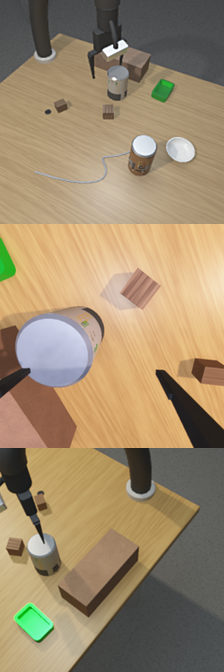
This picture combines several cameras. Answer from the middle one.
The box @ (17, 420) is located 6 inches from the end effector's fingertips.
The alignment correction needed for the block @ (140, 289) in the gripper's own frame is 2 inches right and 3 inches up.
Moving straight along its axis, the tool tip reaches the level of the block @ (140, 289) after 3 inches.
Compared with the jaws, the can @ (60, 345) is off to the left.
